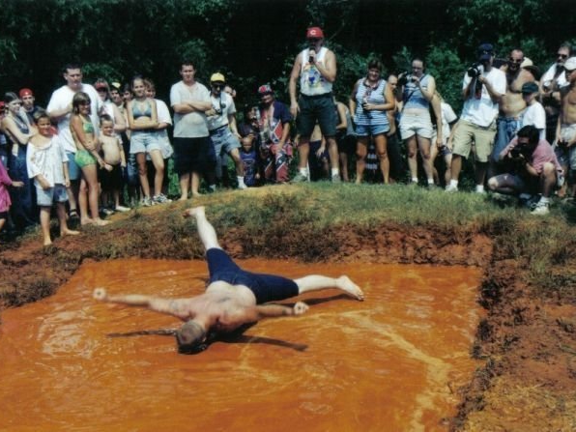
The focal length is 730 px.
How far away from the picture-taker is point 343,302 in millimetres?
8068

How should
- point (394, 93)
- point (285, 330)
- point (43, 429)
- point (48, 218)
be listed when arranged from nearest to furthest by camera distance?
point (43, 429), point (285, 330), point (48, 218), point (394, 93)

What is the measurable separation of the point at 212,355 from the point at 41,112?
5.44m

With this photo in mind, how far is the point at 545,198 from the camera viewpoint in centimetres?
970

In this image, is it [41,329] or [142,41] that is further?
[142,41]

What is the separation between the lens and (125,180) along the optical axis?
41.1 feet

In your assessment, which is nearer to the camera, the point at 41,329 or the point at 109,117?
the point at 41,329

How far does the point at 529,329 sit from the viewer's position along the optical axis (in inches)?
254

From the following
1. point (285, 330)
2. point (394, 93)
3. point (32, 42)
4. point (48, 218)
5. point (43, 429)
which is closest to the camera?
point (43, 429)

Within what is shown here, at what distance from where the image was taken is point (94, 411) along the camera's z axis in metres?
5.72

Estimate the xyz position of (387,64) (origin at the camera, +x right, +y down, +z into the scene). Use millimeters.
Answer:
(3014, -4617, 22243)

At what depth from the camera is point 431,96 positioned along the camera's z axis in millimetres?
11338

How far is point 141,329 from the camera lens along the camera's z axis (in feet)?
24.7

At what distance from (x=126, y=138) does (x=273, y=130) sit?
8.12 feet

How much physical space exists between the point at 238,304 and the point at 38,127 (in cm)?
467

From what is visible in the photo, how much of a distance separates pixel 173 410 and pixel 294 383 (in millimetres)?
1033

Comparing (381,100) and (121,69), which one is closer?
(381,100)

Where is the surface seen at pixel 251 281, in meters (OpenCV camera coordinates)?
(-0.36, 0.65, 7.26)

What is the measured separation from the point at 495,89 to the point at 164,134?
5150 mm

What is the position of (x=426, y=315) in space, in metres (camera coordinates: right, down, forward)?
(1.44, 1.03, 7.59)

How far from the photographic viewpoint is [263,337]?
23.5 ft

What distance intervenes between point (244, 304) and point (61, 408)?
6.29ft

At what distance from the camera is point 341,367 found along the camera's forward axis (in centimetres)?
635
